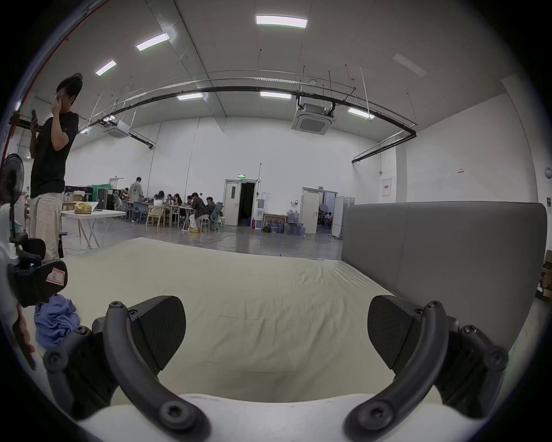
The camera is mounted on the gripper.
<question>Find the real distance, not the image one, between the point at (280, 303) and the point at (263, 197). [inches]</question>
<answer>269.7 in</answer>
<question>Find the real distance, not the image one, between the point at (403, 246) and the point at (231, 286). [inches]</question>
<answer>35.0 in</answer>
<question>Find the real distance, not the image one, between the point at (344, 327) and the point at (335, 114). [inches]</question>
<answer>306.8 in</answer>
